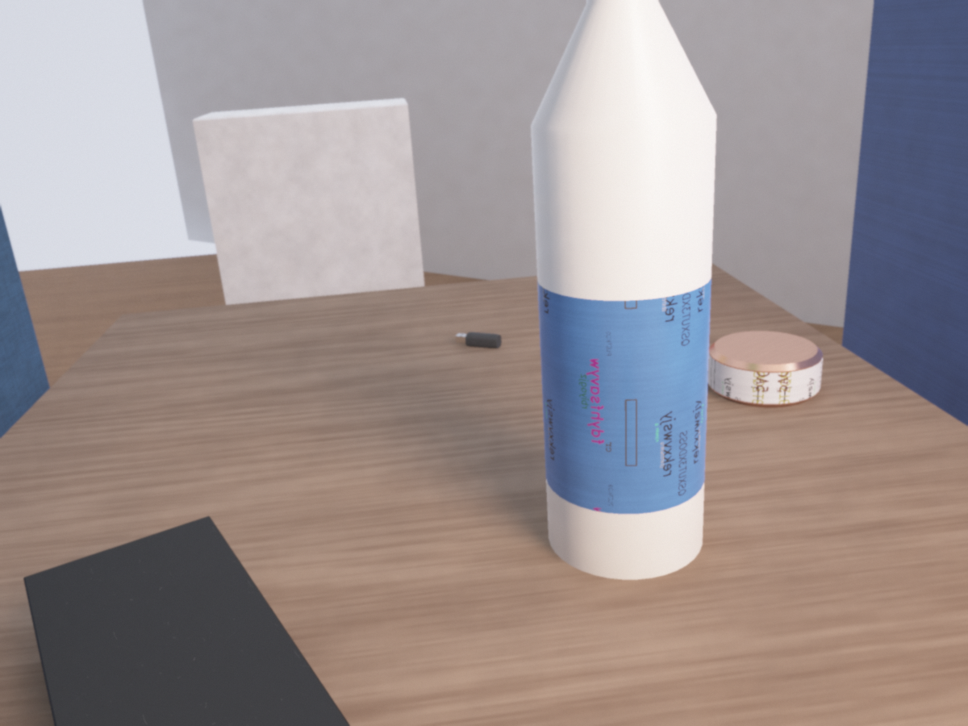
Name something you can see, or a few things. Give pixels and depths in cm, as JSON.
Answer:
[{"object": "can", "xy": [765, 369], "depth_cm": 62.2}]

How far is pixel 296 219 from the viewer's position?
2.002 metres

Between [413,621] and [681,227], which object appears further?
[413,621]

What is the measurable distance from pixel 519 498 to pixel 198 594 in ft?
0.713

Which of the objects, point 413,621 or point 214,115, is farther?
point 214,115

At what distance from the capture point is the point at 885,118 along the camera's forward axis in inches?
38.53

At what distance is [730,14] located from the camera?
3.043 metres

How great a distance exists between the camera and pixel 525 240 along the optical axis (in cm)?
391.6

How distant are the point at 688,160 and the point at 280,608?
304 mm

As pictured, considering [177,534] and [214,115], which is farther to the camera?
[214,115]

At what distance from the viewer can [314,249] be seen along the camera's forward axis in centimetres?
203.2

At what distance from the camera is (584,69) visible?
1.227 ft

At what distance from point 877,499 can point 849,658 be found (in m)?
0.152

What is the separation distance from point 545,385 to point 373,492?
0.169 m

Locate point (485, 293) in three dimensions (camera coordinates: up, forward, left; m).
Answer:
(0.081, 0.977, -0.001)

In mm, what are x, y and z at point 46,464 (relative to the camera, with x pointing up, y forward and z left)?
(-75, 624, 326)

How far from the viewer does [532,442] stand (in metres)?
0.606

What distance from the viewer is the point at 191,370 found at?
2.607 feet
